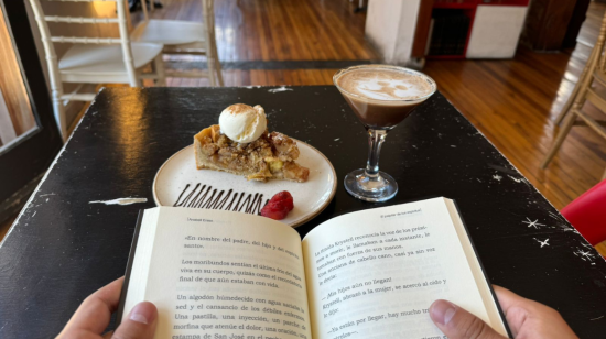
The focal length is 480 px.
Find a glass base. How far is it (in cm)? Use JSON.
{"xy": [370, 186], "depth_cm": 57.1}
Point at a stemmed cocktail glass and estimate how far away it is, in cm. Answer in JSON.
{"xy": [379, 117], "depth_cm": 53.4}
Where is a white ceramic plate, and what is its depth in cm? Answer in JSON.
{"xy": [241, 189], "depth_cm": 56.5}
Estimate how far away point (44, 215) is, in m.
0.52
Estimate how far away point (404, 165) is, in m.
0.62
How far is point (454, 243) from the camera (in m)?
0.44
